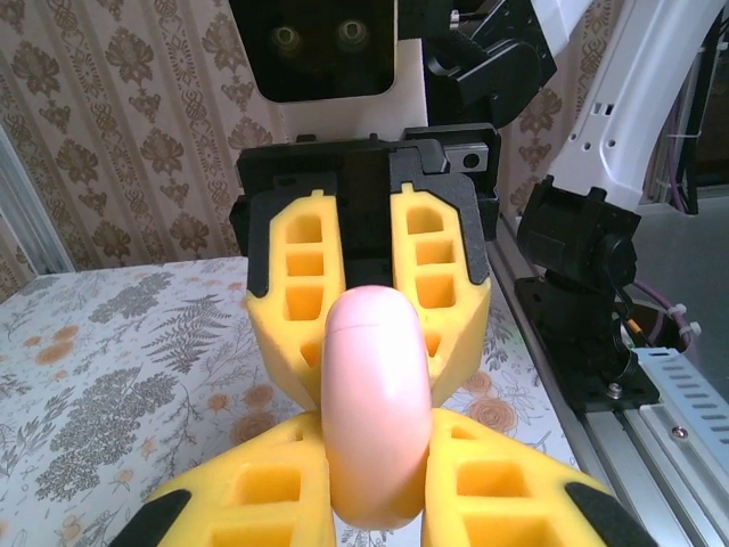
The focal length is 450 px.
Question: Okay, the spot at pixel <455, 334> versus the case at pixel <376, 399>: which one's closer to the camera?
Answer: the case at pixel <376, 399>

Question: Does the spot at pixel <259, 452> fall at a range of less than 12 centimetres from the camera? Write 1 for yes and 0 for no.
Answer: 1

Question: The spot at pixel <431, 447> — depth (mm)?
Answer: 74 millimetres

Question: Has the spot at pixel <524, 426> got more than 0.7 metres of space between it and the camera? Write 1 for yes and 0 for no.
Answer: 0

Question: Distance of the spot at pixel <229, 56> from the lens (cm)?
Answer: 60.5 centimetres

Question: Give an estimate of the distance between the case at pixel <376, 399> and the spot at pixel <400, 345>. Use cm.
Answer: 1.1 centimetres

